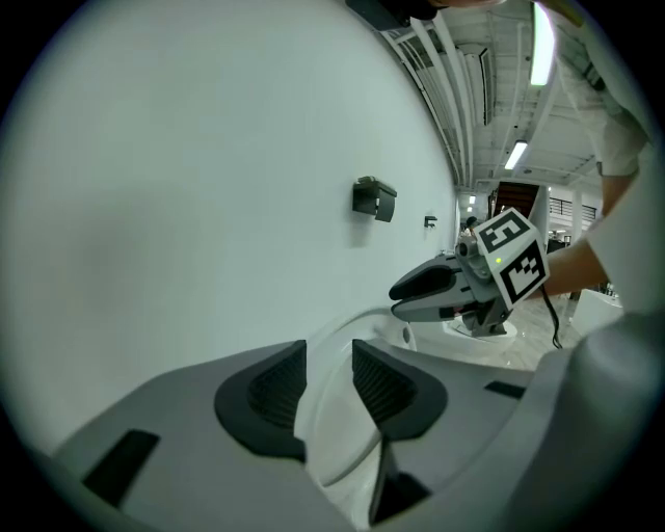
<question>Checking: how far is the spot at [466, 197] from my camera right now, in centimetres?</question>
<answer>about 389.1 centimeters</answer>
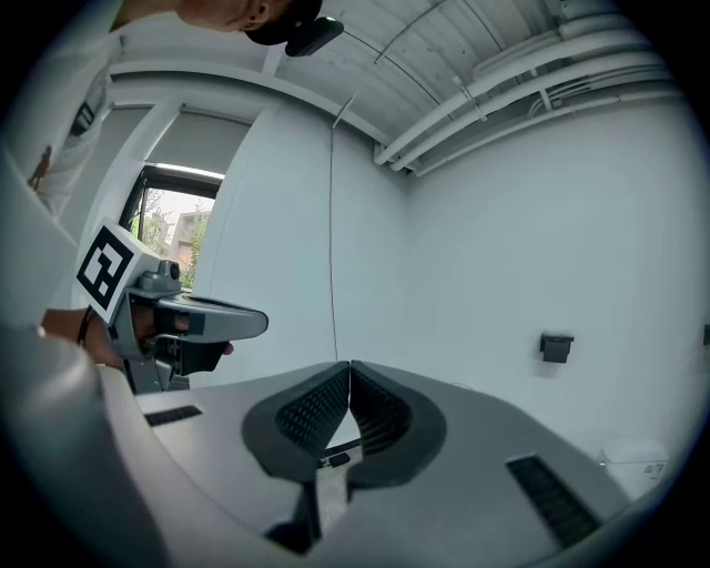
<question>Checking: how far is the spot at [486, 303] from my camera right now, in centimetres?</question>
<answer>about 92.5 centimeters</answer>
